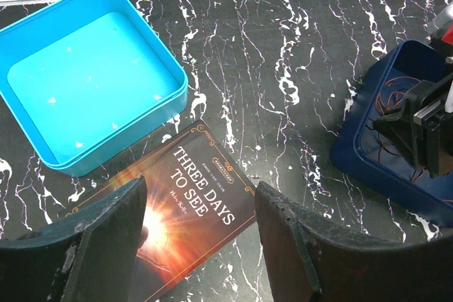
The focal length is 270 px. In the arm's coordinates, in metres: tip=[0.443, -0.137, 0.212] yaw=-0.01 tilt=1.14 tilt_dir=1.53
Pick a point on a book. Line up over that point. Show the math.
Book: at (199, 213)
Spot straight below the gripper: (188, 208)
Error right in the picture ≈ 0.012 m
Error up in the picture ≈ -0.006 m
Picture right, in the arm's axes = (cos(yaw), sin(yaw)) = (cos(-0.01), sin(-0.01)) = (1.000, -0.010)
Picture up, in the arm's axes = (-sin(yaw), cos(yaw)) = (0.010, 1.000)
Move = error right × picture right + error up × picture up = 0.012 × (1.000, -0.010) + (-0.006) × (0.010, 1.000) = (0.012, -0.006) m
Target = tip + move = (0.443, -0.137) + (0.012, -0.006) = (0.455, -0.143) m
Distance to move = √(0.012² + (-0.006)²) = 0.013 m
Lined up before moving (within 0.02 m)? 0.013 < 0.02, so yes
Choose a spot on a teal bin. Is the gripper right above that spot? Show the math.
Teal bin: at (86, 72)
Spot straight below the gripper: (188, 208)
Error right in the picture ≈ -0.142 m
Error up in the picture ≈ 0.179 m
Picture right, in the arm's axes = (cos(yaw), sin(yaw)) = (cos(-0.01), sin(-0.01)) = (1.000, -0.010)
Picture up, in the arm's axes = (-sin(yaw), cos(yaw)) = (0.010, 1.000)
Move = error right × picture right + error up × picture up = -0.142 × (1.000, -0.010) + 0.179 × (0.010, 1.000) = (-0.140, 0.180) m
Target = tip + move = (0.443, -0.137) + (-0.140, 0.180) = (0.303, 0.043) m
Distance to move = √((-0.140)² + 0.180²) = 0.228 m
Lined up (within 0.02 m)? 0.228 ≥ 0.02, so no
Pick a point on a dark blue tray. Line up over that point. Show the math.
Dark blue tray: at (414, 61)
Spot straight below the gripper: (188, 208)
Error right in the picture ≈ 0.306 m
Error up in the picture ≈ 0.199 m
Picture right, in the arm's axes = (cos(yaw), sin(yaw)) = (cos(-0.01), sin(-0.01)) = (1.000, -0.010)
Picture up, in the arm's axes = (-sin(yaw), cos(yaw)) = (0.010, 1.000)
Move = error right × picture right + error up × picture up = 0.306 × (1.000, -0.010) + 0.199 × (0.010, 1.000) = (0.308, 0.196) m
Target = tip + move = (0.443, -0.137) + (0.308, 0.196) = (0.751, 0.059) m
Distance to move = √(0.308² + 0.196²) = 0.365 m
Lined up before moving (within 0.02 m)? 0.365 ≥ 0.02, so no
